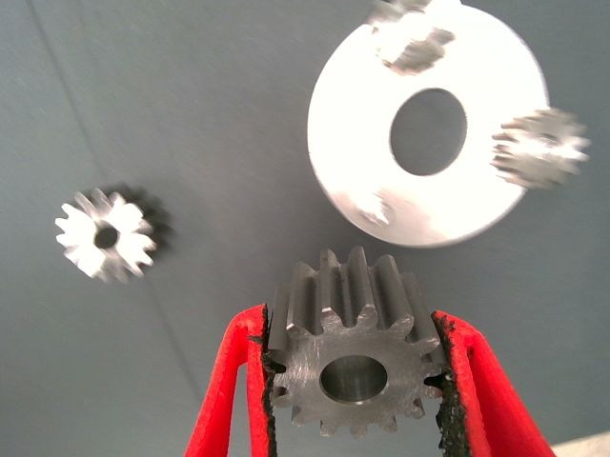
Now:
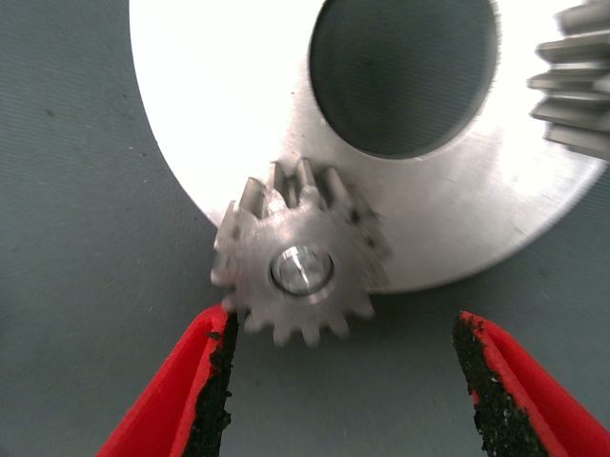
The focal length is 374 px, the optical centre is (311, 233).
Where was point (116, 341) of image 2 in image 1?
[253, 258]
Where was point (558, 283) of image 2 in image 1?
[499, 257]
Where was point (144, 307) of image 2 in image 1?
[274, 239]
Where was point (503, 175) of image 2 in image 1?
[470, 189]
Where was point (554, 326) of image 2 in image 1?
[498, 285]
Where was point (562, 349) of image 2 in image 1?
[503, 303]
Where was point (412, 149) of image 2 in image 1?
[426, 171]
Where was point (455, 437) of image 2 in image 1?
hidden
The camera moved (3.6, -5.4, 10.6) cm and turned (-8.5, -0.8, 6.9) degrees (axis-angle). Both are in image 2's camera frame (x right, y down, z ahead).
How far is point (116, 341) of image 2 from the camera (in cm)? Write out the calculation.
Match in image 1: (253, 258)
Lens distortion: small
Corrected for the turn = (253, 258) rotated by (8.5, 0.8, -6.9) degrees = (258, 209)
Disparity in x = 258 − 116 = 142 px
Pixels from centre = 258 − 311 = -53 px
Depth = (focal length × move right − pixels from centre × move ahead) ÷ disparity = (374 × 3.6 − (-53) × 10.6) ÷ 142 = (1346.4 − (-561.8)) ÷ 142 = 1908.2 ÷ 142 = 13.4 cm
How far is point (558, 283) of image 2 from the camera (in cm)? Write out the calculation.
Match in image 1: (499, 257)
Lens distortion: small
Corrected for the turn = (499, 257) rotated by (8.5, 0.8, -6.9) degrees = (505, 178)
Disparity in y = 178 − 283 = -105 px
Pixels from centre = 178 − 233 = -55 px
Depth = (focal length × move down − pixels from centre × move ahead) ÷ disparity = (374 × (-5.4) − (-55) × 10.6) ÷ (-105) = (-2019.6 − (-583)) ÷ (-105) = -1436.6 ÷ (-105) = 13.7 cm
